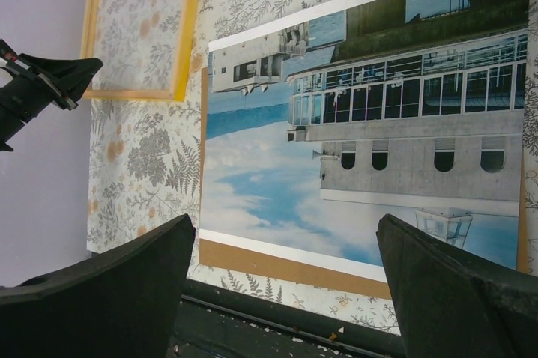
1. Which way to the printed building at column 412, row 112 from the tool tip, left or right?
right
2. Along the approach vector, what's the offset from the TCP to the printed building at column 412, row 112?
approximately 164 millimeters
